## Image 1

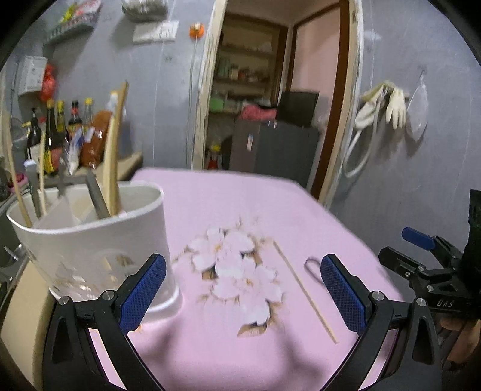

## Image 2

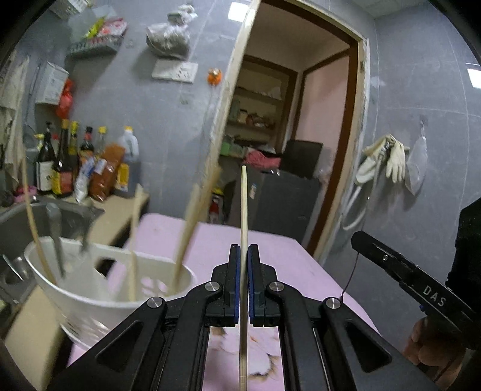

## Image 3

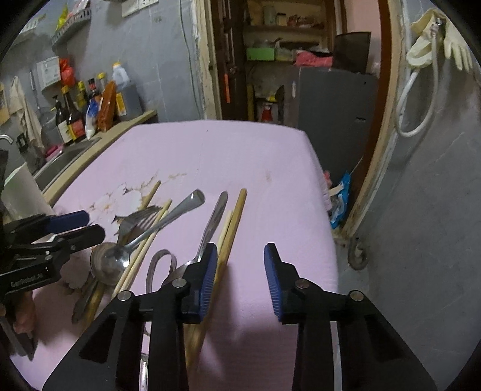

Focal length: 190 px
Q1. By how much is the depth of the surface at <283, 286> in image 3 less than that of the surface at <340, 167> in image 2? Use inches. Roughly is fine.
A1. 33 in

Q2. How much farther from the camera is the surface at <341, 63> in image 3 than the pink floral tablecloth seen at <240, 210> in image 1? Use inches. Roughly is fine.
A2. 19 in

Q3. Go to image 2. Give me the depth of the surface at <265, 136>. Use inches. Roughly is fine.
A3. Roughly 80 in

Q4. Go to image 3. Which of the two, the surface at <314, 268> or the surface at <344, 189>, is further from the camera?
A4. The surface at <344, 189>

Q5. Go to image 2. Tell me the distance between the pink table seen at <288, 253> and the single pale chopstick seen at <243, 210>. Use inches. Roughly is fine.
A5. Roughly 15 in

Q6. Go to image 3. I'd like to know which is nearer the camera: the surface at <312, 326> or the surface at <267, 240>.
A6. The surface at <312, 326>

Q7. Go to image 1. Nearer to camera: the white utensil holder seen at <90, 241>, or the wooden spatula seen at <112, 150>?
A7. The white utensil holder

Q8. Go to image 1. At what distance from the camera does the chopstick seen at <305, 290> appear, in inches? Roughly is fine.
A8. Roughly 8 in

